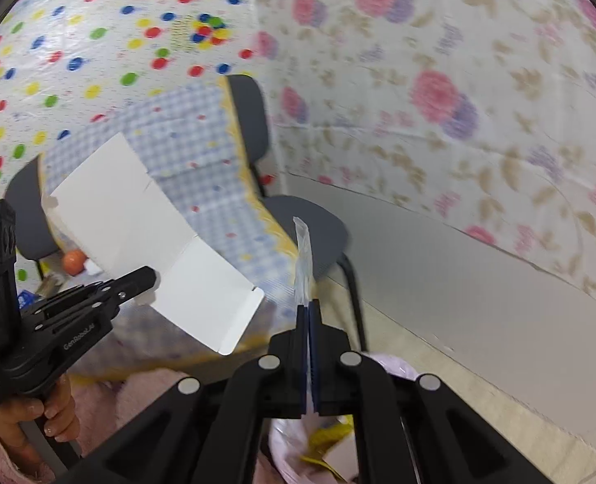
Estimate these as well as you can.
I'd like the distance from the camera to the point at (355, 160).
Looks like 0.642 m.
How far from the camera would you say the point at (476, 157) is?
It's roughly 0.367 m from the lens.
Where along the depth axis is the point at (196, 160), counting from the camera?
The point at (196, 160) sits about 0.564 m away.
How far off is the point at (438, 314) from whoever took this picture?
I'd say 0.598 m.
Give me the range from the camera to the point at (384, 233).
It's roughly 0.667 m from the lens.
distance camera the point at (312, 341)
It's about 0.087 m away.
How far away does the point at (275, 44) sit from the point where this was shot?
Around 0.661 m.
